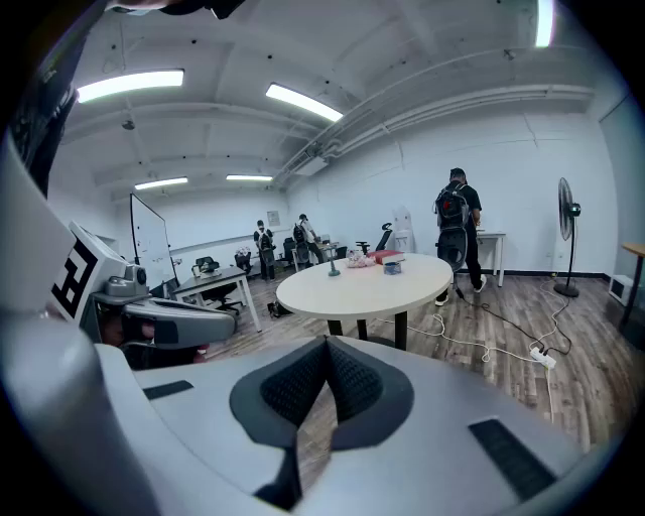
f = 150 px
(1) Please compare the spot at pixel (231, 218) and the spot at pixel (359, 122) and say which is nearer to the camera.
Solution: The spot at pixel (359, 122).
(2) What's the camera's distance to the tape at (393, 266) (m)?
Solution: Roughly 0.7 m.
(3) Checking: how far is the spot at pixel (437, 154) from my camera right now (m)?
Solution: Roughly 2.1 m.
(4) The spot at pixel (269, 318) closer than the spot at pixel (442, 278)? Write 1 for yes and 0 for no.
Solution: 0
